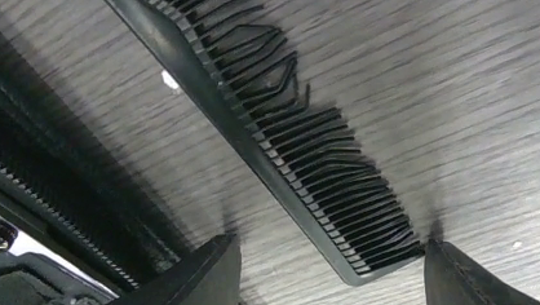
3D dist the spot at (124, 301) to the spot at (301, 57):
0.058 metres.
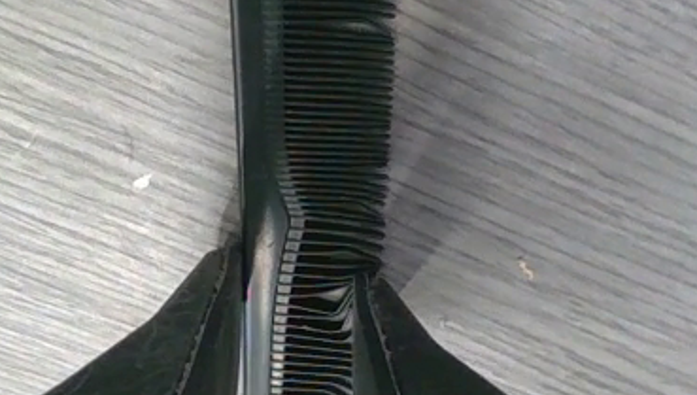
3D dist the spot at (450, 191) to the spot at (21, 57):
0.072 metres.
